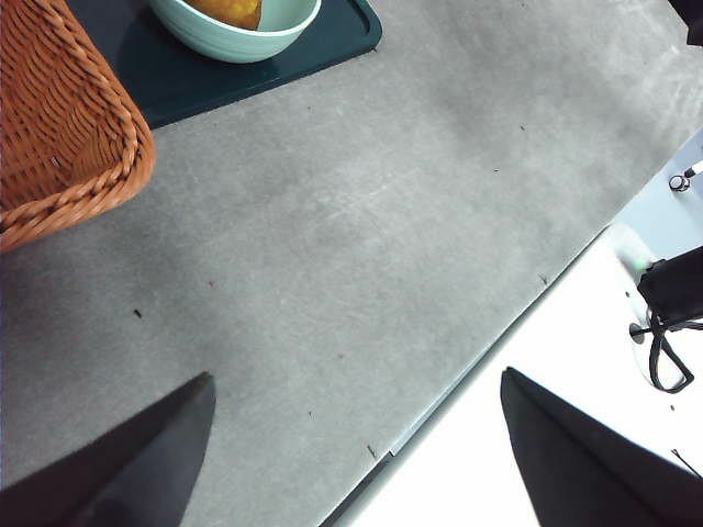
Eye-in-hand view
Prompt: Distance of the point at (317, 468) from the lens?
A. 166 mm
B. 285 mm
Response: B. 285 mm

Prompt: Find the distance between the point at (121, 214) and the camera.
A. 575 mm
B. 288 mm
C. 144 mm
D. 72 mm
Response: B. 288 mm

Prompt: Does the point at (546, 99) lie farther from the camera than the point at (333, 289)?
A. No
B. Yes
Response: B. Yes

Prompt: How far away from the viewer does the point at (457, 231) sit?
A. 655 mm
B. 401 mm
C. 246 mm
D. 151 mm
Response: B. 401 mm

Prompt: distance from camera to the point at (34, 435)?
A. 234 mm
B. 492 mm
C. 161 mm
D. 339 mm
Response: A. 234 mm

